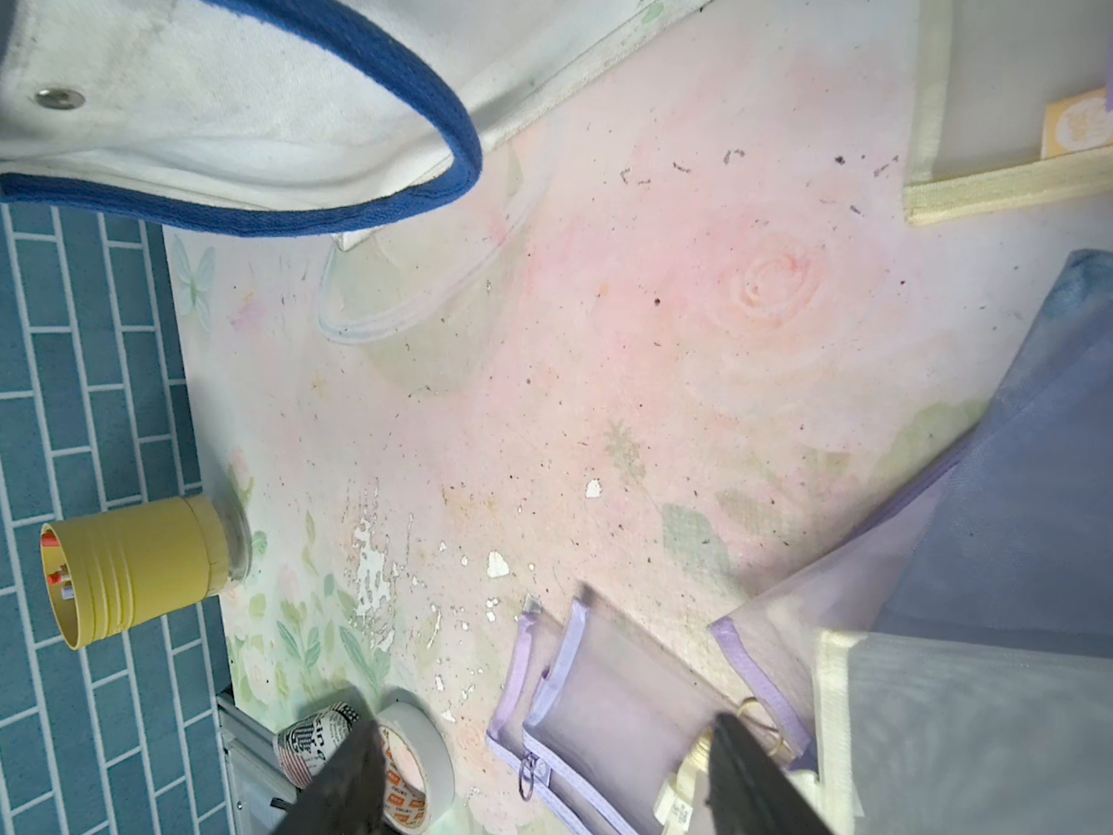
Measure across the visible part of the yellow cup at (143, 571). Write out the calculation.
Real size ≈ 10.6 cm
Edge pixels: (119, 509), (160, 615)
Size in pixels = √((160 − 119)² + (615 − 509)²) = 114 px
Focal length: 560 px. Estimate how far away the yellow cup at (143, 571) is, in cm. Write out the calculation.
Depth = focal length × real size / size in pixels = 560 × 10.6 / 114 = 52.1 cm
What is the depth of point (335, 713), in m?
0.501
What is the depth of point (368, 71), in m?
0.174
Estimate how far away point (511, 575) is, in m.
0.379
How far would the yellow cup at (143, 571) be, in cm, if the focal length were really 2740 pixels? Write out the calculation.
Depth = focal length × real size / size in pixels = 2740 × 10.6 / 114 = 254.8 cm
